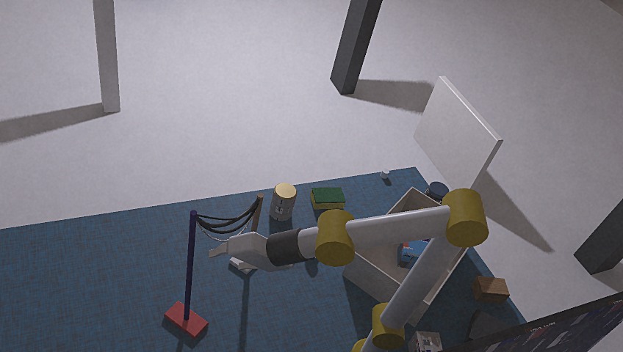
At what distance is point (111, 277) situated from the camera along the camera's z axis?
1439 millimetres

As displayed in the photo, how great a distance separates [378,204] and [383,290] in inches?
15.90

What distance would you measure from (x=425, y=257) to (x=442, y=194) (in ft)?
2.465

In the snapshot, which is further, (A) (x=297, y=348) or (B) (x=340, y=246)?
(A) (x=297, y=348)

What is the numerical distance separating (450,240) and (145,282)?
866 mm

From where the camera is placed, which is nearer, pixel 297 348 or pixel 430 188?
pixel 297 348

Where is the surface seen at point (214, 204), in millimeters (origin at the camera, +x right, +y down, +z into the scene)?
(-313, 93, 1697)

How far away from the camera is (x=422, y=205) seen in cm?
177.9

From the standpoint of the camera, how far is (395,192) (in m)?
1.911

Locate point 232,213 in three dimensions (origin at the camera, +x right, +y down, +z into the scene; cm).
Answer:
(-25.2, 12.1, 168.6)

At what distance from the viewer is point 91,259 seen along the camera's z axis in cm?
146.6

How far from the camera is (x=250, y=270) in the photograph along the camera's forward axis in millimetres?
1537

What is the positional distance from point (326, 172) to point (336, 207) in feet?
3.610

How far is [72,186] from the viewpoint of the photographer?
2.464 metres

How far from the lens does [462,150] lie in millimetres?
2873

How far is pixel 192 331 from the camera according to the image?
1.359 meters

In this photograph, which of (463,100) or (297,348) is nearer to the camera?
(297,348)
